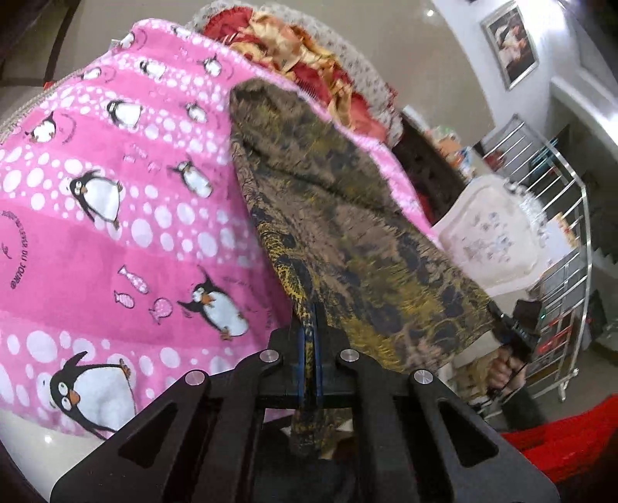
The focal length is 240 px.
### What's the distance from my viewpoint to point <170, 169>, in metres?
0.201 m

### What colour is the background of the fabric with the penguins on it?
The fabric behind the penguins is bright pink.

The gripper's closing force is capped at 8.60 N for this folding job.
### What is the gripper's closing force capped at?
8.60 N

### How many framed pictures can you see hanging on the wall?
Just one.

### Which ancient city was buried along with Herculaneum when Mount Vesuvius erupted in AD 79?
Pompeii was buried in that eruption.

### Can you see whether point <435, 96> or the pink penguin-print blanket located at <116, 201> is farther from the camera?
point <435, 96>

### How far does the camera sit from the spot located at <490, 240>, in metres?
0.719 m

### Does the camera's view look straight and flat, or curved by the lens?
Curved, with wide-angle distortion.

### Of the two, point <233, 377> and point <389, 135>, which one is farther back?
point <389, 135>

